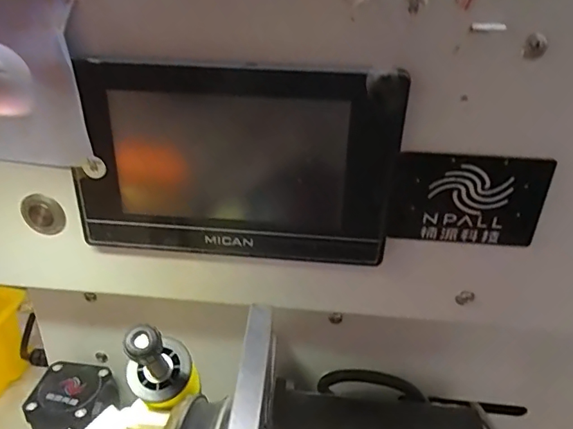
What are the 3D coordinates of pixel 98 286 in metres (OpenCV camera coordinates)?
(-0.096, 0.036, 0.245)

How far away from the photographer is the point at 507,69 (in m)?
0.182

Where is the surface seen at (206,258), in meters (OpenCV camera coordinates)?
(-0.037, 0.021, 0.227)

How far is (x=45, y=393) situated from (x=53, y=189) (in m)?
0.144

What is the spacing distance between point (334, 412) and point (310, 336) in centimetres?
4.6

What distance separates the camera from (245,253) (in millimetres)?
222

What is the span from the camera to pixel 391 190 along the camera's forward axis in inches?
8.04

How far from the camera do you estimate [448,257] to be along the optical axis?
0.723 ft

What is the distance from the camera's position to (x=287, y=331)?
0.959 feet

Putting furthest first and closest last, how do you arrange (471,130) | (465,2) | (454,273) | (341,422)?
(341,422), (454,273), (471,130), (465,2)

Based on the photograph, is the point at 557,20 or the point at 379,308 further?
the point at 379,308

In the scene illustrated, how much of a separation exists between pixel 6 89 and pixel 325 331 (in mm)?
229

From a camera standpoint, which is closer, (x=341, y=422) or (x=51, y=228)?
(x=51, y=228)

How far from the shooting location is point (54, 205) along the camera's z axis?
8.75 inches

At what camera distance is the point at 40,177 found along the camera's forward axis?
0.704 ft

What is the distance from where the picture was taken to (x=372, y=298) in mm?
235

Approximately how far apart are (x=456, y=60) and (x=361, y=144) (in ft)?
0.146

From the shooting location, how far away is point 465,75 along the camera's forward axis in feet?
0.600

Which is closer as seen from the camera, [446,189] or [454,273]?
[446,189]

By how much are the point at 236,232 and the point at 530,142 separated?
0.122m

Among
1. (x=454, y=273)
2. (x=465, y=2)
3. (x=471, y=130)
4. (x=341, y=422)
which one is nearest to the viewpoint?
(x=465, y=2)

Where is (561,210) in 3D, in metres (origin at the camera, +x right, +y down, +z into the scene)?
(0.111, -0.002, 0.205)

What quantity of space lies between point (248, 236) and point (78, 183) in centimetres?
7.7
